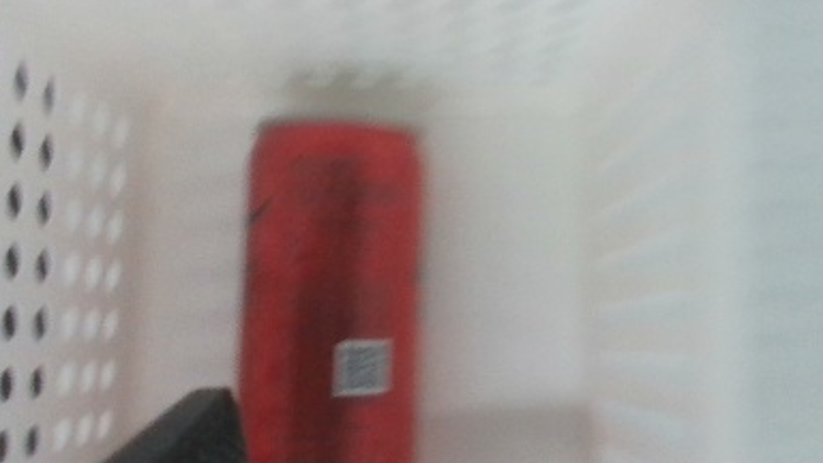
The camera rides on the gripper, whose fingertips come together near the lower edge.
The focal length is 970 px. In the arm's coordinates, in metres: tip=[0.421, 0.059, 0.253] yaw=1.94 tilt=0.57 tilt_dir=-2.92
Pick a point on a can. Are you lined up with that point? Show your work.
Can: pixel (333, 354)
Going straight down, the gripper lands at: (484, 422)
Offset right in the image ≈ -0.043 m
Offset up in the image ≈ 0.020 m
Image right, in the arm's axes = (cos(yaw), sin(yaw)) = (cos(1.94), sin(1.94)) = (-0.361, 0.933)
Image up, in the arm's axes = (-sin(yaw), cos(yaw)) = (-0.933, -0.361)
Move = offset right × image right + offset up × image up = -0.043 × (-0.361, 0.933) + 0.020 × (-0.933, -0.361) = (-0.003, -0.047) m
Goal = tip + move = (0.421, 0.059) + (-0.003, -0.047) = (0.418, 0.012) m
Length of the move = √((-0.003)² + (-0.047)²) = 0.047 m
Lined up (within 0.02 m)? 0.047 ≥ 0.02, so no
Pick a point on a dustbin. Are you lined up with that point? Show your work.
Dustbin: pixel (5, 245)
Going straight down, the gripper lands at: (484, 422)
Offset right in the image ≈ -0.123 m
Offset up in the image ≈ 0.049 m
Image right, in the arm's axes = (cos(yaw), sin(yaw)) = (cos(1.94), sin(1.94)) = (-0.361, 0.933)
Image up, in the arm's axes = (-sin(yaw), cos(yaw)) = (-0.933, -0.361)
Move = offset right × image right + offset up × image up = -0.123 × (-0.361, 0.933) + 0.049 × (-0.933, -0.361) = (-0.001, -0.132) m
Goal = tip + move = (0.421, 0.059) + (-0.001, -0.132) = (0.420, -0.073) m
Length of the move = √((-0.001)² + (-0.132)²) = 0.132 m
Lined up (within 0.02 m)? 0.132 ≥ 0.02, so no
